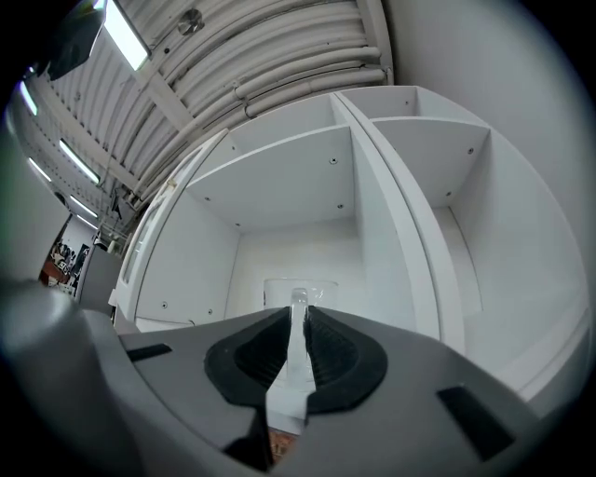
Not the pixel distance, the real one: how far is the white shelf at (279, 197) from point (247, 333)? -> 29.3 centimeters.
What's the depth of the white shelf at (279, 197) in this frame? -> 31.8 centimeters.
how far apart point (351, 135) and point (278, 172) -> 14.6 centimeters.
From this vantage point, how far off is point (181, 249)? -> 27.7 centimeters.
I'm trying to tell which is farther from the camera, point (209, 121) or point (380, 288). -> Point (209, 121).
Point (351, 135) or point (287, 178), farther from camera? -> Point (287, 178).
Straight-line distance, point (287, 178) to point (209, 121)? -> 139.3 centimeters.
